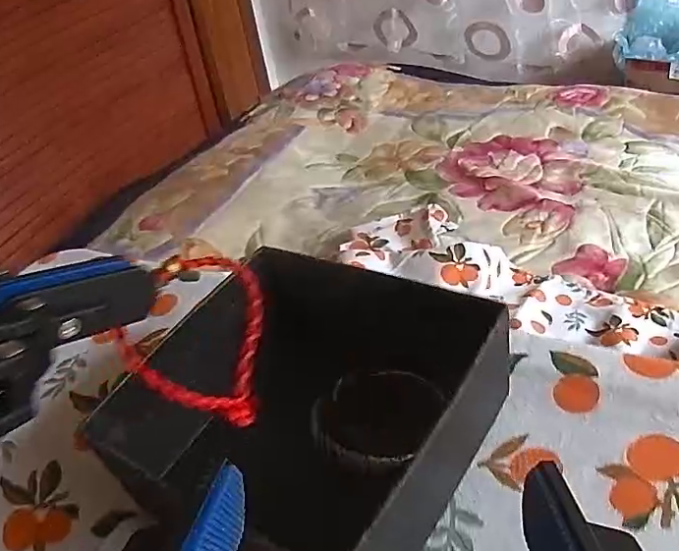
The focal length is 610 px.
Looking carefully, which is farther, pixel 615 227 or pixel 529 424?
pixel 615 227

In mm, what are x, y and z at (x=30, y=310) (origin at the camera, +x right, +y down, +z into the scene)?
(-84, 8, 149)

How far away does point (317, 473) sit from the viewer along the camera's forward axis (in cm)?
24.5

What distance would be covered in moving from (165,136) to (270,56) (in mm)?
1217

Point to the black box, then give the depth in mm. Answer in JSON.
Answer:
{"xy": [346, 408], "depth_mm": 263}

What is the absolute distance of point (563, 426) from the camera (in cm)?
24.2

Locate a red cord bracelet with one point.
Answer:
[229,370]

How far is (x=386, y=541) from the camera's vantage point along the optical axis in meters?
0.176

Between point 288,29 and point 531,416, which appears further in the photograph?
point 288,29

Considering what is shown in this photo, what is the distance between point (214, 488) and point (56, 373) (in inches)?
11.11

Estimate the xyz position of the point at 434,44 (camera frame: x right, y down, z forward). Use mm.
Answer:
(319, -807, 1985)

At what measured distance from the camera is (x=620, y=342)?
1.997 ft

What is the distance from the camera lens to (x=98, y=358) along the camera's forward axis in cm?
34.5

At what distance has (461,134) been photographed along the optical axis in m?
1.147

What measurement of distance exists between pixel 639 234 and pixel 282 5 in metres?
1.780

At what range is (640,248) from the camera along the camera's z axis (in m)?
0.762

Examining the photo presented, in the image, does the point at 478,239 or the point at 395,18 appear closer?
the point at 478,239

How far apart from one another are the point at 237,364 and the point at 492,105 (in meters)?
1.071

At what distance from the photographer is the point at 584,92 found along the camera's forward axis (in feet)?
3.837
